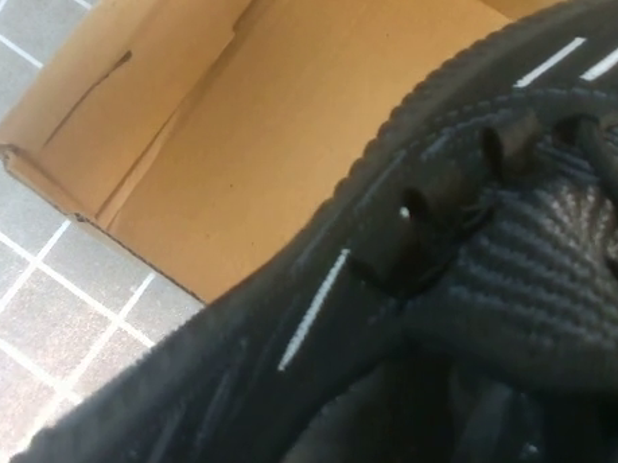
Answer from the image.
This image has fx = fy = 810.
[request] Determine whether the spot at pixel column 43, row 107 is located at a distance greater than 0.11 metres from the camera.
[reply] yes
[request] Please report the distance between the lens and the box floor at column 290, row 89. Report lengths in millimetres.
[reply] 401 millimetres
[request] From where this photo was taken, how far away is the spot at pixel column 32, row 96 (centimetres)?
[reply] 26.8 centimetres
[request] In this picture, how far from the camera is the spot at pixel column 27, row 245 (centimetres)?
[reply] 38.8 centimetres
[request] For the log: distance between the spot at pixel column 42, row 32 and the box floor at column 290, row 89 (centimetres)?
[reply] 12.9 centimetres
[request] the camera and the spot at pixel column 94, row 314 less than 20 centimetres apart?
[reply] no
